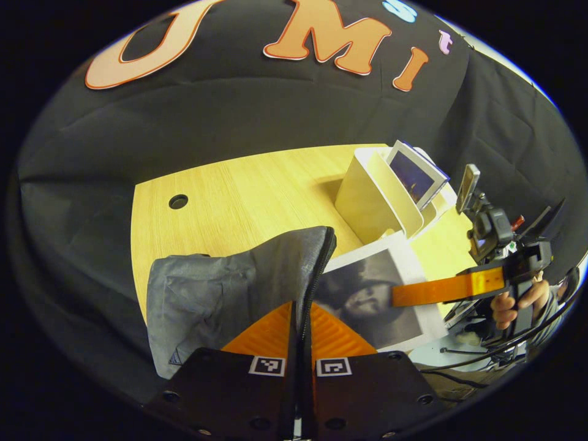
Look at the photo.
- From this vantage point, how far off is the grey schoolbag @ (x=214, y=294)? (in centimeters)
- 30.9cm
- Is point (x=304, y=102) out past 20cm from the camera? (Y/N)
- Y
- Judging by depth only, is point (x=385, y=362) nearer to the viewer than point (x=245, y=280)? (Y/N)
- Y
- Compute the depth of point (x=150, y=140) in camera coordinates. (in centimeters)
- 37.5cm
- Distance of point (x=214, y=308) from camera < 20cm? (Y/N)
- N
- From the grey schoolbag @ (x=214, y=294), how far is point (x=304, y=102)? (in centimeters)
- 61.1cm
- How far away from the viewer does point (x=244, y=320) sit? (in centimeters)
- 29.0cm
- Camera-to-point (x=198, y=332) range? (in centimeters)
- 25.7cm
